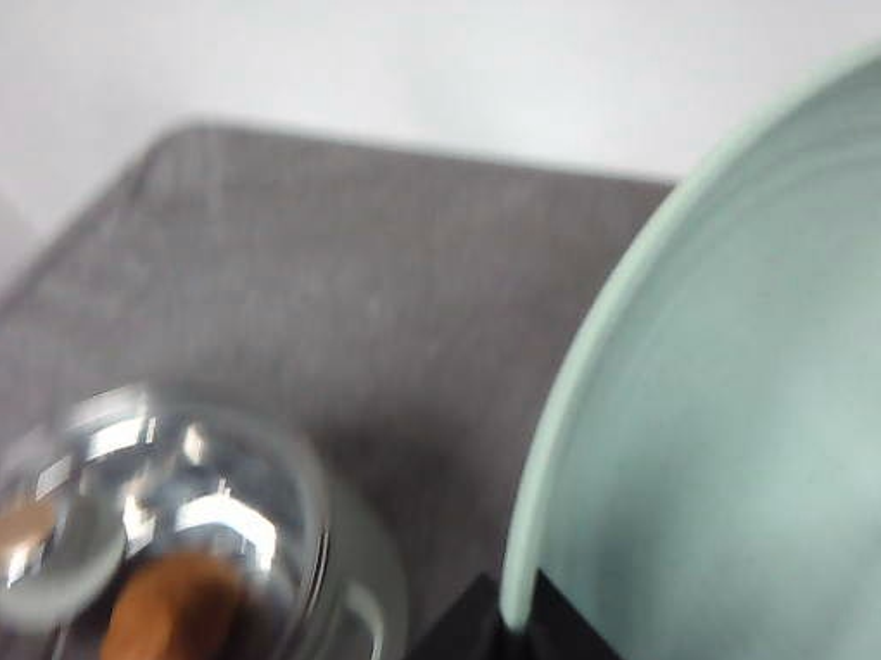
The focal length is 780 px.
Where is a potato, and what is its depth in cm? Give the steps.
Location: (177, 605)
Opposite edges: (116, 600), (216, 654)
Apparent size = √((216 - 116)² + (654 - 600)²) = 114 px
True size ≈ 6.2 cm
Distance from the camera = focal length · true size / apparent size = 780 · 6.2 / 114 = 42.4 cm
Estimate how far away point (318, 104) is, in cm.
80.2
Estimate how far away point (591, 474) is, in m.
0.133
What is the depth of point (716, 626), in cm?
15.8
